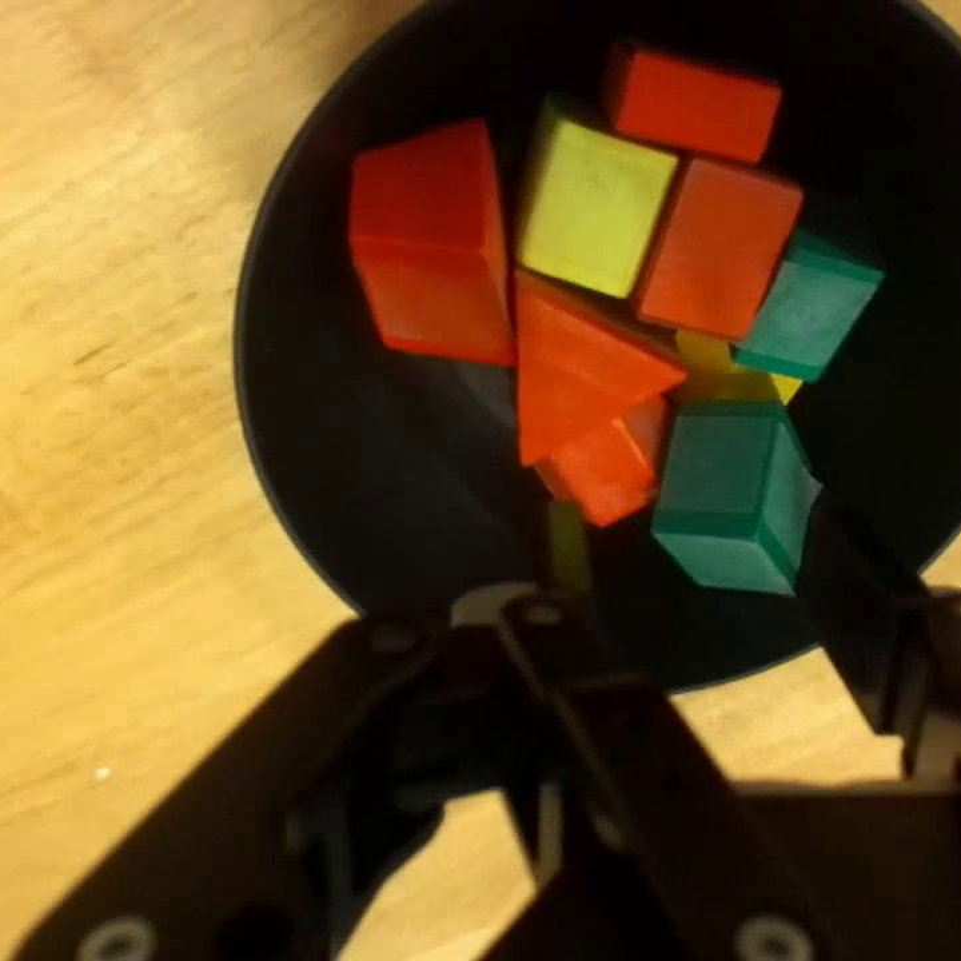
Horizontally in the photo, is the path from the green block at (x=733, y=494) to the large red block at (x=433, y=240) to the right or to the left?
Left
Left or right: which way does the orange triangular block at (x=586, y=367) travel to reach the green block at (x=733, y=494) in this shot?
Right
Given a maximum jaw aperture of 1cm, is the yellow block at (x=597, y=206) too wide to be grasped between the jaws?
Yes
